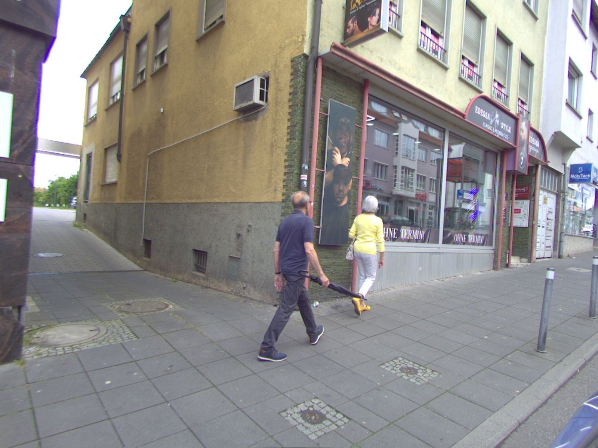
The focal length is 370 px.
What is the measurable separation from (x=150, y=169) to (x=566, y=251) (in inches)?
570

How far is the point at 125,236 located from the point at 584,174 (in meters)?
16.0

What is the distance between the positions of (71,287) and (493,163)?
10334 mm

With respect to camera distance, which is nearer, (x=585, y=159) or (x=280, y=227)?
(x=280, y=227)

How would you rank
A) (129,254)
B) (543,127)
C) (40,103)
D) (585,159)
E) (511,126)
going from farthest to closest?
(585,159) → (543,127) → (129,254) → (511,126) → (40,103)

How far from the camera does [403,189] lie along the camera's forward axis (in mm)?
35717

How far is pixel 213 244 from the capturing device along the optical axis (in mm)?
7051

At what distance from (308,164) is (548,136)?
10386mm

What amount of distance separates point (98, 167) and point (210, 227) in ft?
32.2

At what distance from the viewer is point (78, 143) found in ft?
56.3

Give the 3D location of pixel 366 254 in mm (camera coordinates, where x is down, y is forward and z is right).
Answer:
(404, 5199, 938)

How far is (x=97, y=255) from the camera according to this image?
10.8 meters

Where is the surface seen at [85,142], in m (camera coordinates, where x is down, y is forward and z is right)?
(-3.51, 16.55, -9.60)

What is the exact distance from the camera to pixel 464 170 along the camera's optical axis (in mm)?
11512

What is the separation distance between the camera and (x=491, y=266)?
9.76m

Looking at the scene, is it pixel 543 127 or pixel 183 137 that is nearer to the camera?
pixel 183 137

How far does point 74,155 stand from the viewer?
17182 millimetres

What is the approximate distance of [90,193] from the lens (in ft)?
50.0

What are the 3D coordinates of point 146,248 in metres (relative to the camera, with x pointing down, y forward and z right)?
(0.65, 10.06, -4.15)

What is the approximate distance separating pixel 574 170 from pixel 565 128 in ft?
10.0

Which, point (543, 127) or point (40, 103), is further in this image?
point (543, 127)

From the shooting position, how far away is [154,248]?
9.39m

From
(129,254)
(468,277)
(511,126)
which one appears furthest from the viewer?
(129,254)
